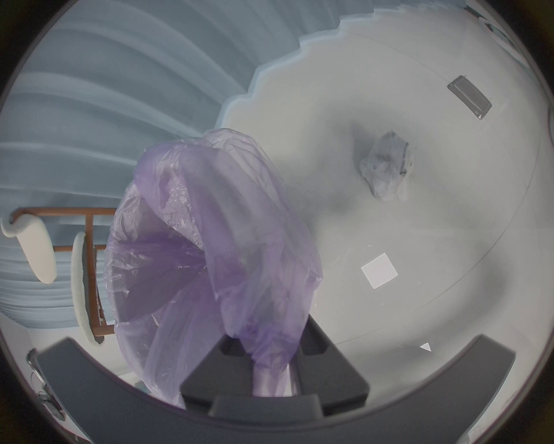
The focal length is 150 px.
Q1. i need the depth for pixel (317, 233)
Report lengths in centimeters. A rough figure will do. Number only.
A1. 32

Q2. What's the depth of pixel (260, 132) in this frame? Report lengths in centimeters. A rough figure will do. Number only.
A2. 40

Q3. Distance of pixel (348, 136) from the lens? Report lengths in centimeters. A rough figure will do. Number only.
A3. 28

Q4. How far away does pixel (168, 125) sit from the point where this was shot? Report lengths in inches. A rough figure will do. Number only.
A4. 16

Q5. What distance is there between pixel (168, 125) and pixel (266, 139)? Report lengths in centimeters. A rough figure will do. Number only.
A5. 37

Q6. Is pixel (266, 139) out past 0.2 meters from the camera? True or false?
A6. True

